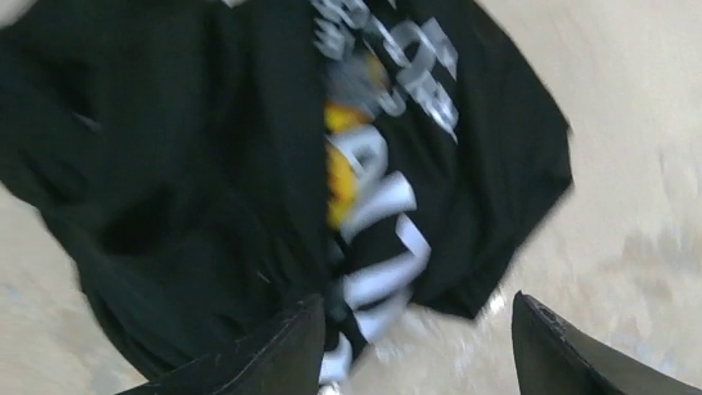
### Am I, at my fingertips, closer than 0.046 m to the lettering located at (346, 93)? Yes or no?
no

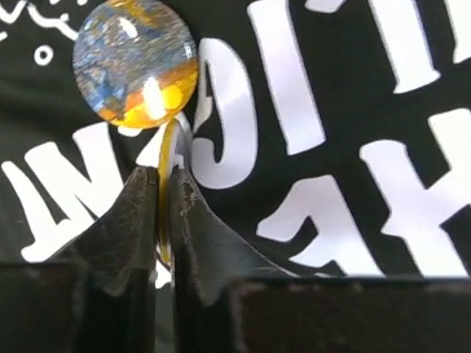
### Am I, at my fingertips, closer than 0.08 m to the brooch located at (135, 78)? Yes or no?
yes

